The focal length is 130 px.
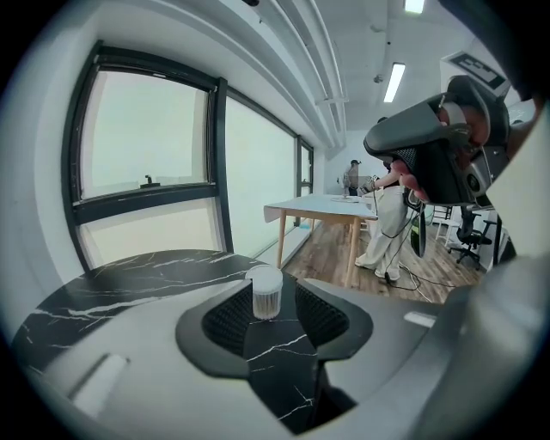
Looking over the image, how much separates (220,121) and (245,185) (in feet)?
1.975

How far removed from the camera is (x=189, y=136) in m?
0.703

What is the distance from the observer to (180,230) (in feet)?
2.465

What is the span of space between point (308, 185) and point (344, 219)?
2.247 metres

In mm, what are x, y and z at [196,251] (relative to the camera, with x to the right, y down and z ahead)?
(-259, 116, 384)

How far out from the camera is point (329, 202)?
3.923ft

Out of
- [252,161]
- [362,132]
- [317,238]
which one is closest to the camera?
[252,161]

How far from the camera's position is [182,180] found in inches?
29.01

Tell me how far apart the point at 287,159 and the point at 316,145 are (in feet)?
4.242

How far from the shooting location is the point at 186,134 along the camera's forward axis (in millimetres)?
685

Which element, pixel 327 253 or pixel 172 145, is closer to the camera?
pixel 172 145

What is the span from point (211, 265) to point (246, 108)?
1.438m

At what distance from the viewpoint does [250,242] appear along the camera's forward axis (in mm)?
1409

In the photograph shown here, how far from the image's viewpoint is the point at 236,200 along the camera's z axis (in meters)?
1.154

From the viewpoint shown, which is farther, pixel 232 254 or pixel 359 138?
pixel 359 138

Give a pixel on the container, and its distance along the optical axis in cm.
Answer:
(266,294), 15.8 cm

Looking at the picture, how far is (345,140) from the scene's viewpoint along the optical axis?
2.778m

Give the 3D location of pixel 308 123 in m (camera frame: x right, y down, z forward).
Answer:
(0.501, -1.397, 1.661)
